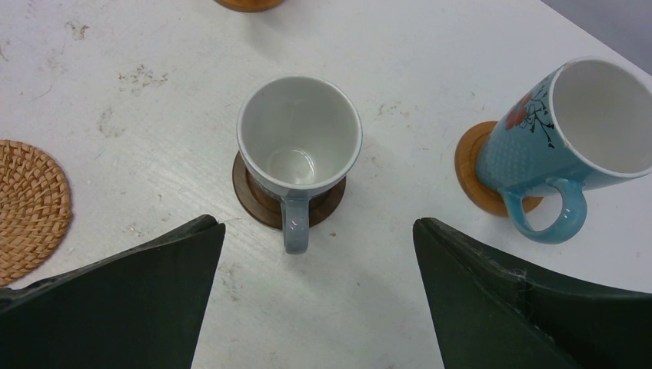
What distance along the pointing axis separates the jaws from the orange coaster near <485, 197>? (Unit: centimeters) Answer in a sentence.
The orange coaster near <485, 197> lies ahead of the gripper tips, along the gripper axis, by 9.4 centimeters.
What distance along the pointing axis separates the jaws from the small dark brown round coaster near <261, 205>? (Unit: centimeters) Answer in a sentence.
The small dark brown round coaster near <261, 205> lies ahead of the gripper tips, along the gripper axis, by 6.9 centimeters.
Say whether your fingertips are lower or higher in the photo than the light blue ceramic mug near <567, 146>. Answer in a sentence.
The fingertips are lower in the photo.
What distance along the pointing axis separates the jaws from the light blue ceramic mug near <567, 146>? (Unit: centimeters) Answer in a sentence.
The light blue ceramic mug near <567, 146> lies ahead of the gripper tips, along the gripper axis, by 5.7 centimeters.
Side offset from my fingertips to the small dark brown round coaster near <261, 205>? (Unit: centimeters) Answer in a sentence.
The left/right gap between the gripper fingers and the small dark brown round coaster near <261, 205> measures 4.4 centimeters left.
